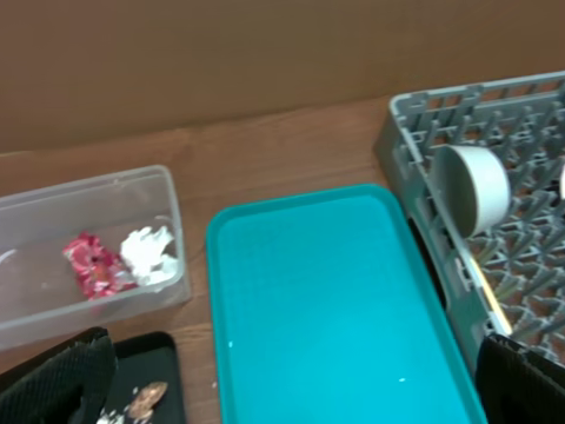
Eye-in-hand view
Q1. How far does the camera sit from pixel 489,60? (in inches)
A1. 28.3

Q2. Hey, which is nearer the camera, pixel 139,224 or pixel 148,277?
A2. pixel 148,277

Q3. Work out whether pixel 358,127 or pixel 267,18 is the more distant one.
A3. pixel 358,127

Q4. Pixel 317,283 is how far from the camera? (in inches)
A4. 21.4

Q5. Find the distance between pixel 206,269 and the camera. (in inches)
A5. 22.3

